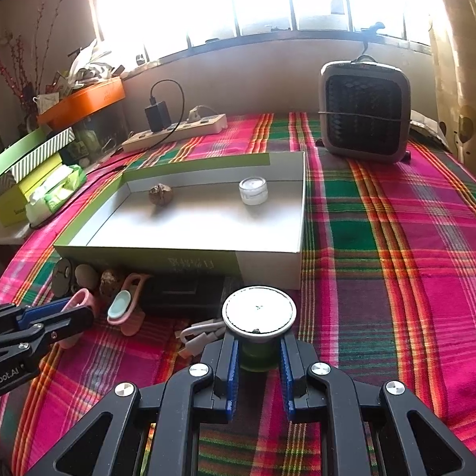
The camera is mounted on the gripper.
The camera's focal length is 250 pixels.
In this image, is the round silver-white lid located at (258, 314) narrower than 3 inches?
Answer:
Yes.
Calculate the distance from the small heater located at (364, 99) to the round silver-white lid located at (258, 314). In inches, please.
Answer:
10.6
